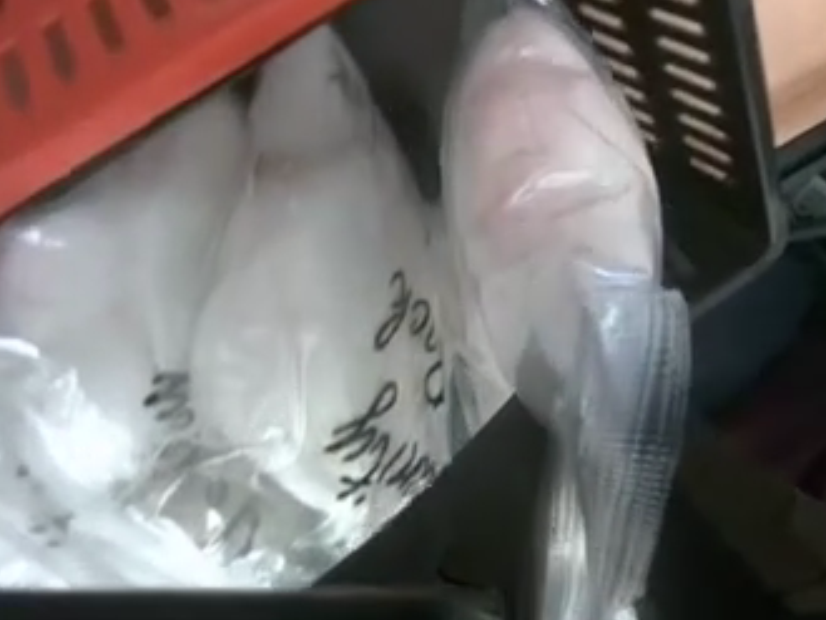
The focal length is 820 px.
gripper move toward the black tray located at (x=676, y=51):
right: 0.02m, up: 0.04m and forward: 0.08m
